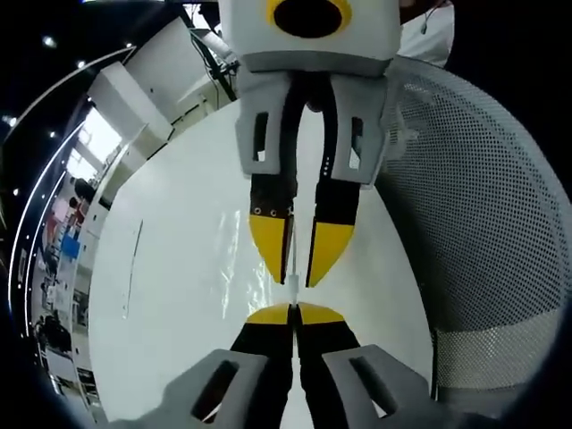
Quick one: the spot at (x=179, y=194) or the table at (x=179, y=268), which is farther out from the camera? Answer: I'd go with the spot at (x=179, y=194).
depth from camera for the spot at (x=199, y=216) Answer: Approximately 34.2 cm.
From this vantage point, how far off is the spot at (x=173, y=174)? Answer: Looks like 49.8 cm.
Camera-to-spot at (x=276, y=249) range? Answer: It's about 12.1 cm away.
